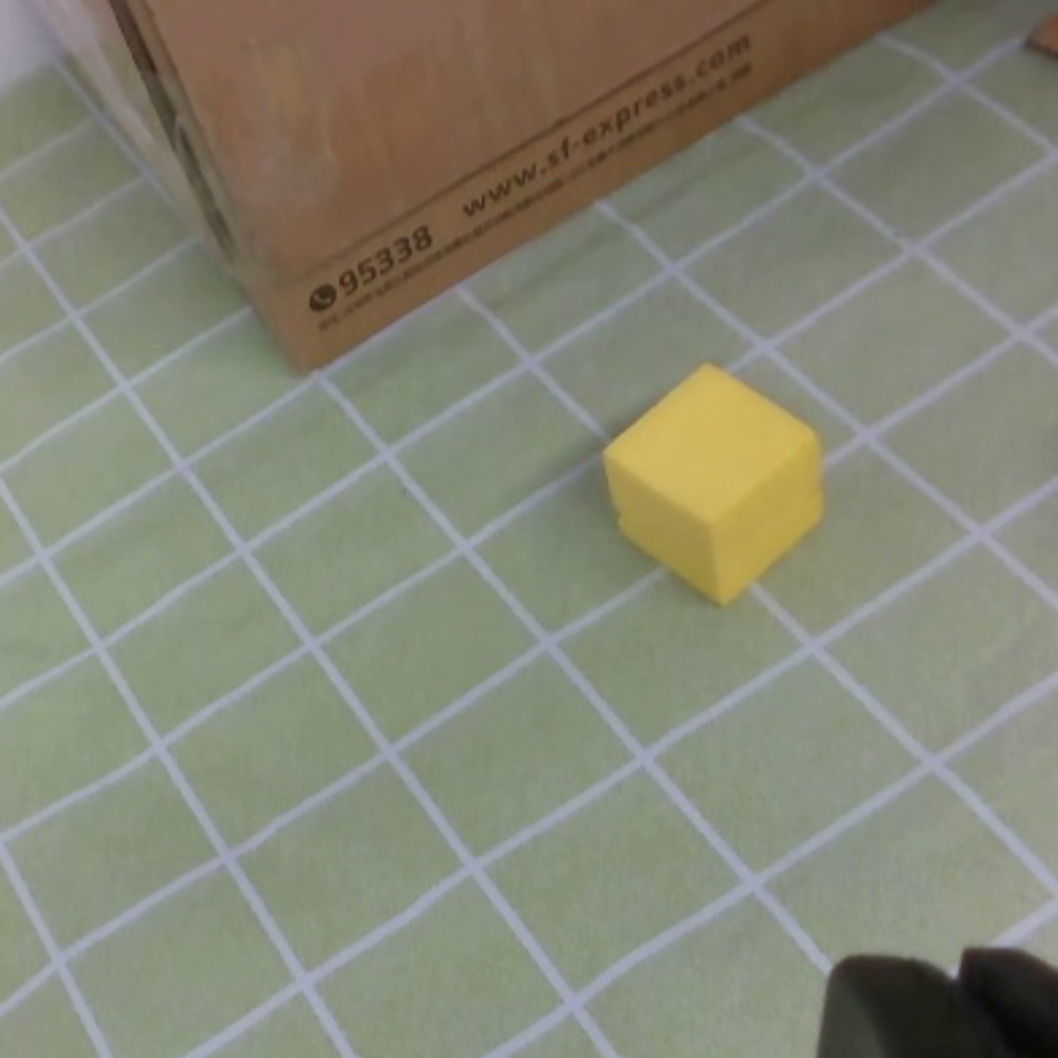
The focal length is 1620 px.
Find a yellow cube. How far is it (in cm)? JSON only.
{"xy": [720, 472], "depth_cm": 38.2}
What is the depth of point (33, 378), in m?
0.515
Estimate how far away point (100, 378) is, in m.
0.507
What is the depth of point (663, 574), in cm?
41.3
